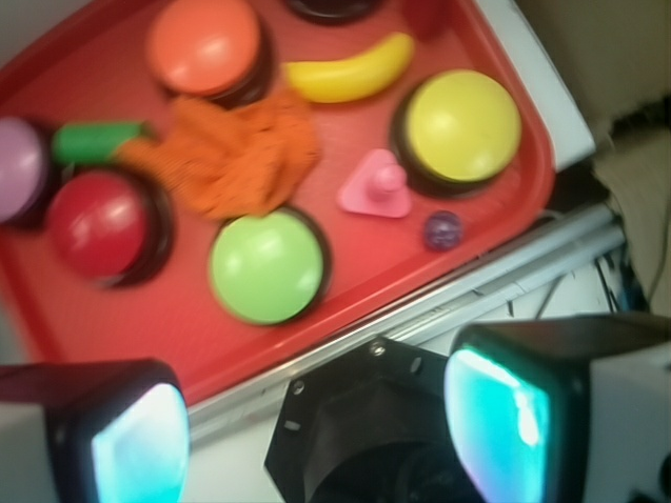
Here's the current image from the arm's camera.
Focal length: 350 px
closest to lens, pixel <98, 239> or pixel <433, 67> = pixel <98, 239>
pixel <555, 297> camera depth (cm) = 26.1
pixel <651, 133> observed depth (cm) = 25.8
